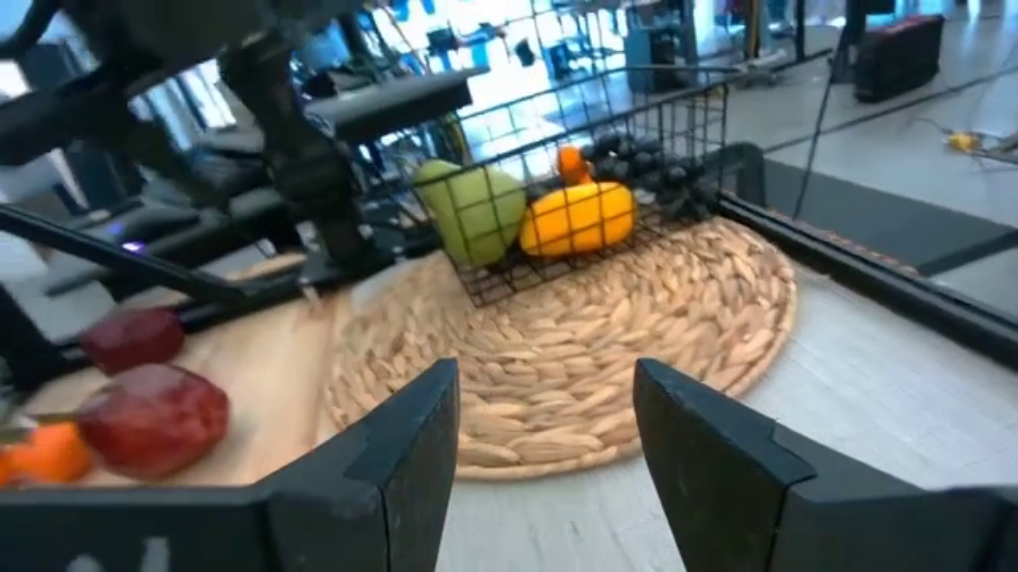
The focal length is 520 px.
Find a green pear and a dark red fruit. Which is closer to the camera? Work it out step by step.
Green pear: at (474, 199), depth ~ 39.0 cm
Dark red fruit: at (153, 420), depth ~ 33.0 cm
Depths: 33.0 < 39.0
Closer to the camera: dark red fruit
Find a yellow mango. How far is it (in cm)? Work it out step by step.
Location: (581, 220)
Edge pixels: (572, 187), (582, 251)
Apparent span = sqrt((582 - 572)**2 + (251 - 187)**2) = 65 px
Real span ~ 5.5 cm
Depth = focal length * real span / apparent span = 520 * 5.5 / 65 = 44.0 cm
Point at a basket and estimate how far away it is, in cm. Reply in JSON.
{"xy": [552, 177], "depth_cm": 51.4}
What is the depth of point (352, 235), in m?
0.581
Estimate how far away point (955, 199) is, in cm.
197.7
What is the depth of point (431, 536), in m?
0.080
